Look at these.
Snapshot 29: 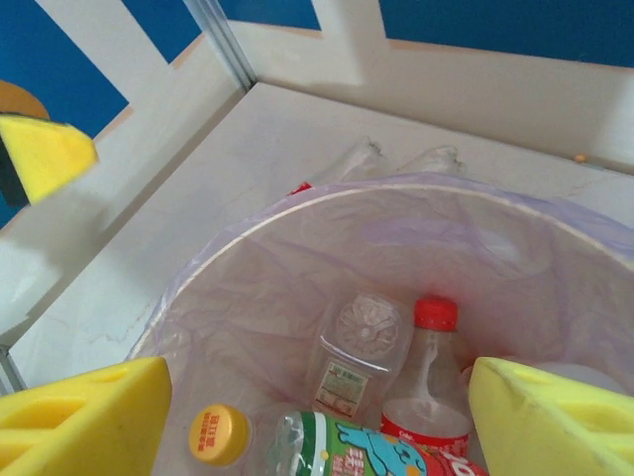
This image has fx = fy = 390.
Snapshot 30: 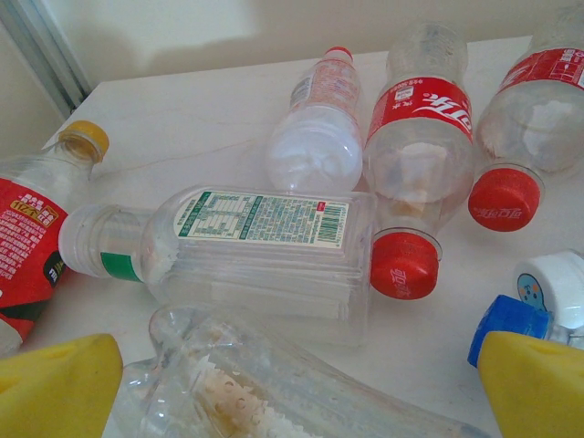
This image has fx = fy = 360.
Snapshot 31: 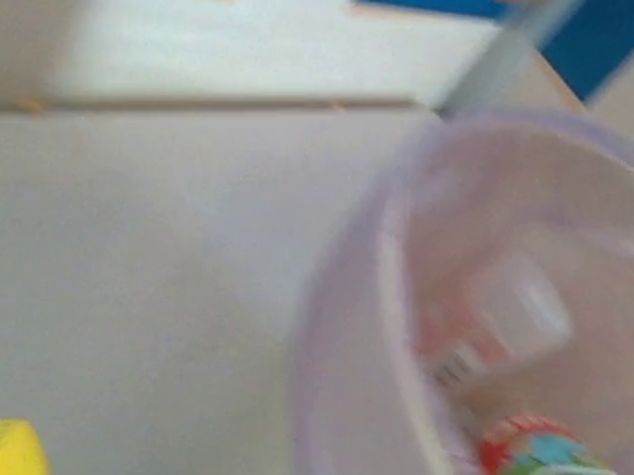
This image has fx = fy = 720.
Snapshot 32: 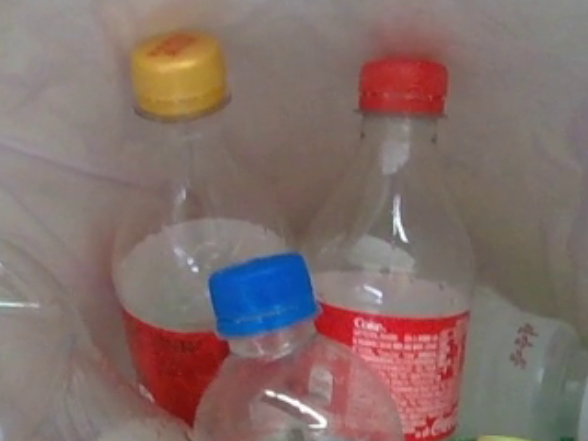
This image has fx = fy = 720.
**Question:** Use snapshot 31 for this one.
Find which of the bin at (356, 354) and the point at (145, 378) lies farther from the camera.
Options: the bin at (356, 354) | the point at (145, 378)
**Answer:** the point at (145, 378)

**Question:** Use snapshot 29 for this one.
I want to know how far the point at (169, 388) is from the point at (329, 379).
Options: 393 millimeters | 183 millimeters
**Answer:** 183 millimeters

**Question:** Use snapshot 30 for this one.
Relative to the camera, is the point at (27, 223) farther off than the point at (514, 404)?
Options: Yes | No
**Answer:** Yes

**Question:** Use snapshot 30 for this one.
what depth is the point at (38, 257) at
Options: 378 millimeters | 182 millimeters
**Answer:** 182 millimeters

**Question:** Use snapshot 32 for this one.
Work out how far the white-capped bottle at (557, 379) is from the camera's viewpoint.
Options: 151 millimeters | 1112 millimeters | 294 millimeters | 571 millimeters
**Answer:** 294 millimeters

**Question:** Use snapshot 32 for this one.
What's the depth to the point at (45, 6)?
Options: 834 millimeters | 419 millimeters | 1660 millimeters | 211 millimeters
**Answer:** 211 millimeters

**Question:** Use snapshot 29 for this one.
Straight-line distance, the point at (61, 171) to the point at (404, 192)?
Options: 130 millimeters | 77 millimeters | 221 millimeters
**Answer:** 221 millimeters

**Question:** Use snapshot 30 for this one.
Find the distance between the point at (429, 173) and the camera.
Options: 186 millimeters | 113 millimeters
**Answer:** 186 millimeters

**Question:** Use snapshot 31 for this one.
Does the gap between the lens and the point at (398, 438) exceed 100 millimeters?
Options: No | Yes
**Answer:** Yes

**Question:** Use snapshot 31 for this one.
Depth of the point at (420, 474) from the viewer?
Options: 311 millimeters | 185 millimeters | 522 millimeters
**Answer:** 185 millimeters

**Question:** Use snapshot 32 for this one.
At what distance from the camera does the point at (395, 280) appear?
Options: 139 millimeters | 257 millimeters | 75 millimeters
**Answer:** 257 millimeters

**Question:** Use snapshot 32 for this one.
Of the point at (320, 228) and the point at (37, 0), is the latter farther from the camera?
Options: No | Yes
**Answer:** No

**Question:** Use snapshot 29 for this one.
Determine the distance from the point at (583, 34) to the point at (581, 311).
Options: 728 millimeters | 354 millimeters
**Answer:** 354 millimeters

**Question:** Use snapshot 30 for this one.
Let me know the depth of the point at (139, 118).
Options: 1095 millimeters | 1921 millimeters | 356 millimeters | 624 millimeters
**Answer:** 356 millimeters

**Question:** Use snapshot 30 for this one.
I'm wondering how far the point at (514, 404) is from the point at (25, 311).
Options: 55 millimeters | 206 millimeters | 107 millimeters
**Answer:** 206 millimeters

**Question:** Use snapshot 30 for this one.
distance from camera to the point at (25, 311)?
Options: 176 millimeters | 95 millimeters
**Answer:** 176 millimeters

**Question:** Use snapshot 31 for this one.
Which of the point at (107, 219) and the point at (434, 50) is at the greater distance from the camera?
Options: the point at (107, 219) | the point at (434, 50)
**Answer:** the point at (434, 50)

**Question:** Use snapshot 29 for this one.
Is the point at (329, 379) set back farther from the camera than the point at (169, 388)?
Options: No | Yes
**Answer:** Yes

